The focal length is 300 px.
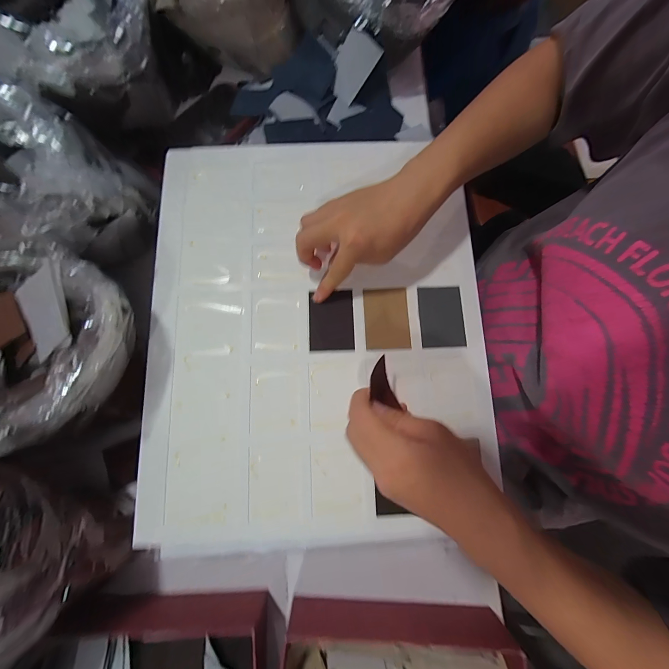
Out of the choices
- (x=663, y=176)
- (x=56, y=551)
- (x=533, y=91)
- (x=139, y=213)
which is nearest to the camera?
(x=663, y=176)

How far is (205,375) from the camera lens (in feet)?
1.01

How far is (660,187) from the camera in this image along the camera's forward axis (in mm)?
180

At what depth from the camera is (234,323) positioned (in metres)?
0.32

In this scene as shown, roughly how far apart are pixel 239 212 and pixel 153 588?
416 millimetres

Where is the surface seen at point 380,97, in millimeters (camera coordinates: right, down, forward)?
(62, -320, 405)

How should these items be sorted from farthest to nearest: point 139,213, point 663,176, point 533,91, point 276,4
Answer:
point 276,4, point 139,213, point 533,91, point 663,176

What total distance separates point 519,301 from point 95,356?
15.66 inches

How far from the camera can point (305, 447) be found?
0.30 metres

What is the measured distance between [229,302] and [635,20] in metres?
0.38

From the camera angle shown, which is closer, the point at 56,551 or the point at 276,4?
the point at 56,551

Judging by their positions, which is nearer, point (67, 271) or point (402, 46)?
point (67, 271)

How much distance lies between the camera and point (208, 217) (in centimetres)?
34.6

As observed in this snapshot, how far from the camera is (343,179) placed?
1.157ft

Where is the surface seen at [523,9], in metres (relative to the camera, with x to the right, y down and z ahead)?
(0.490, -0.842, 0.774)

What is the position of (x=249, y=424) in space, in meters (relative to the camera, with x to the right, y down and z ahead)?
(-0.084, 0.089, 0.295)

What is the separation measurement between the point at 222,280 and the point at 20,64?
27.2 centimetres

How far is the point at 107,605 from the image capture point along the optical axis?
0.29 metres

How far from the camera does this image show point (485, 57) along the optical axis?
0.84 metres

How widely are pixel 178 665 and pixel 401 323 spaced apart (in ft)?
1.25

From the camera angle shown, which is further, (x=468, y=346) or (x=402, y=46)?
(x=402, y=46)

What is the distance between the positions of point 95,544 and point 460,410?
366mm

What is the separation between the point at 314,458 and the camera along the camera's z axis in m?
0.29
